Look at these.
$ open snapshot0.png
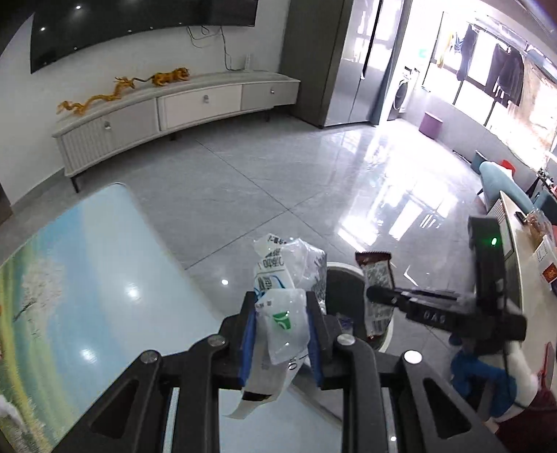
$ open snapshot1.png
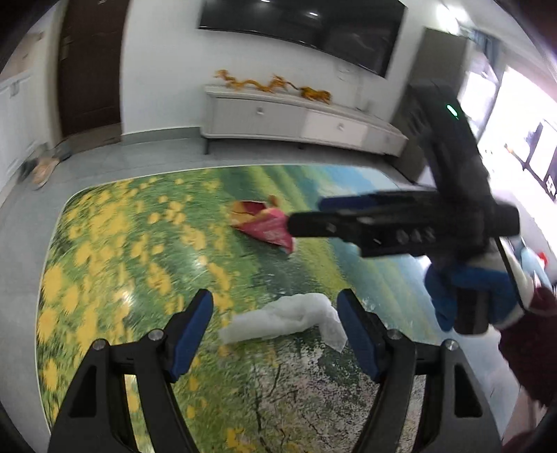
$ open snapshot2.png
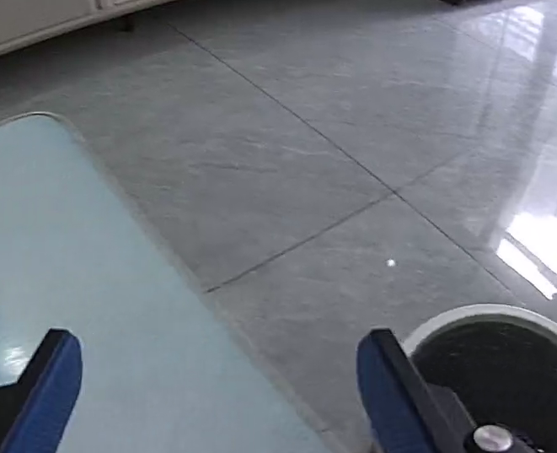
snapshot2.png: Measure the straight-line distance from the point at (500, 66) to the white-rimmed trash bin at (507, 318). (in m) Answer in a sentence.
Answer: The Euclidean distance from the point at (500, 66) to the white-rimmed trash bin at (507, 318) measures 1.19 m.
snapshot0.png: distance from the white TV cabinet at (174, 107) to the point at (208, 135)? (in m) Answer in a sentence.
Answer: As the crow flies, the white TV cabinet at (174, 107) to the point at (208, 135) is 0.35 m.
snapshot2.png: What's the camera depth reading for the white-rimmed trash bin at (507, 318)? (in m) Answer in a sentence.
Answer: The distance between the lens and the white-rimmed trash bin at (507, 318) is 0.49 m.
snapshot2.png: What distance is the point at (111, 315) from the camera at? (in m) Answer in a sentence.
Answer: The point at (111, 315) lies at roughly 0.24 m from the camera.
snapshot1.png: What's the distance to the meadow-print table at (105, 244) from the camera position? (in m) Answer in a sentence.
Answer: From the lens, the meadow-print table at (105, 244) is about 0.16 m away.
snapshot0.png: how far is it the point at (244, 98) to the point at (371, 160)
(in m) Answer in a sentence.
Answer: The real-world distance between the point at (244, 98) and the point at (371, 160) is approximately 1.04 m.
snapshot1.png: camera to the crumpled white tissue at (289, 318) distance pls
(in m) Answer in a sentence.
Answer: From the lens, the crumpled white tissue at (289, 318) is about 0.14 m away.
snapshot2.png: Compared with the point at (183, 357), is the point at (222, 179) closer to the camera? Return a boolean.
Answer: false
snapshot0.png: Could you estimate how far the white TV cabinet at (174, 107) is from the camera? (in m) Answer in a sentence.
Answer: The camera sees the white TV cabinet at (174, 107) at a depth of 1.10 m.
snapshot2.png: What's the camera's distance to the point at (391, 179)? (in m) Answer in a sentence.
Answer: The photo places the point at (391, 179) at a depth of 1.04 m.
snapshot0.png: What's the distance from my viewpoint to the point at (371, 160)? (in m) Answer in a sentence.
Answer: The distance between the lens and the point at (371, 160) is 1.54 m.
